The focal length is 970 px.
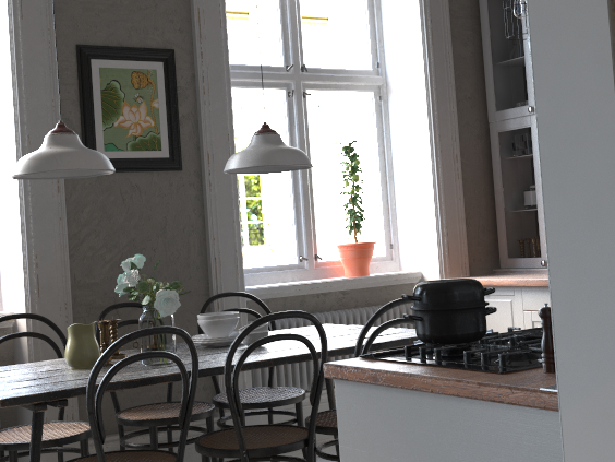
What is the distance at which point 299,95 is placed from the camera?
18.8 feet

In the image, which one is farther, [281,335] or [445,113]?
[445,113]

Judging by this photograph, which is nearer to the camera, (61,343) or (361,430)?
(361,430)

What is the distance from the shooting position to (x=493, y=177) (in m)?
6.00

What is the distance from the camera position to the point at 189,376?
11.0 ft

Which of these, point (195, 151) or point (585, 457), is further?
point (195, 151)

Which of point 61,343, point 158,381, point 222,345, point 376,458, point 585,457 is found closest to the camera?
point 585,457

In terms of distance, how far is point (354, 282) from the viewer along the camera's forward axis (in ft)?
18.5

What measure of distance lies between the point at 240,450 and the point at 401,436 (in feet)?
4.27

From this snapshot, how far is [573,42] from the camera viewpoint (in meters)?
1.62

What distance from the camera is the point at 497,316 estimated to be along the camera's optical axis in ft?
17.8

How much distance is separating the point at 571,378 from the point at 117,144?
133 inches

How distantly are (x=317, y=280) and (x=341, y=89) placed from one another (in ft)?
3.98

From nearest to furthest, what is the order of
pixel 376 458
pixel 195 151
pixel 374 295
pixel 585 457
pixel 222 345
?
pixel 585 457, pixel 376 458, pixel 222 345, pixel 195 151, pixel 374 295

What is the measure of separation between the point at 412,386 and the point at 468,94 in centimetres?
416

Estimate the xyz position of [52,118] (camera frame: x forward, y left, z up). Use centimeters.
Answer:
(447, 119, 53)

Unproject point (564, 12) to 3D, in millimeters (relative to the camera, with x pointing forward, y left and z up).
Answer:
(1635, -434, 369)

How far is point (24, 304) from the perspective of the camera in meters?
4.40

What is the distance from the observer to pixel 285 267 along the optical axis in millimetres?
5663

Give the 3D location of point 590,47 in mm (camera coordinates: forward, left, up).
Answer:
(1594, -465, 302)

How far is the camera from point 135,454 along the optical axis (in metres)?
3.41

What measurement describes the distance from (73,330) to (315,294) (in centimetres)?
214

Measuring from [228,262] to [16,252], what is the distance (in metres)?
1.07
